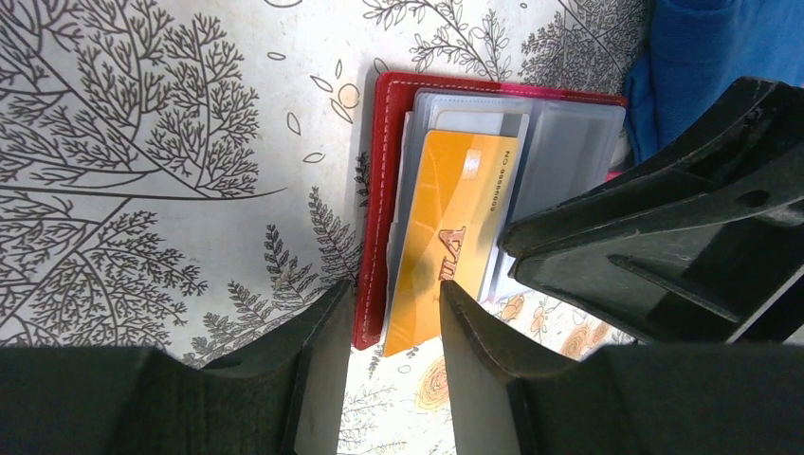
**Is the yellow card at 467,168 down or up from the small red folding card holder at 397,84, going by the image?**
down

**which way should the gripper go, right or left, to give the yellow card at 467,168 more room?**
left

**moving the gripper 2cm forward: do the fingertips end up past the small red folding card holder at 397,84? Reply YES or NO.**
NO

